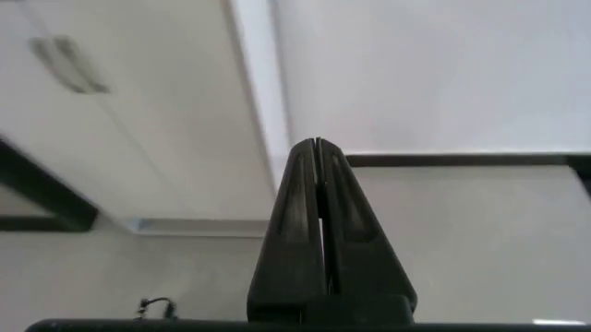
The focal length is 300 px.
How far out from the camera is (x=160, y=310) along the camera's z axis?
2.808ft

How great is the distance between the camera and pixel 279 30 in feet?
2.307

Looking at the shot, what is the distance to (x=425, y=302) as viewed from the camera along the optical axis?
0.813 meters

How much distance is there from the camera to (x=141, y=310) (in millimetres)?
842

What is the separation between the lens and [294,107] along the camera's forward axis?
917mm
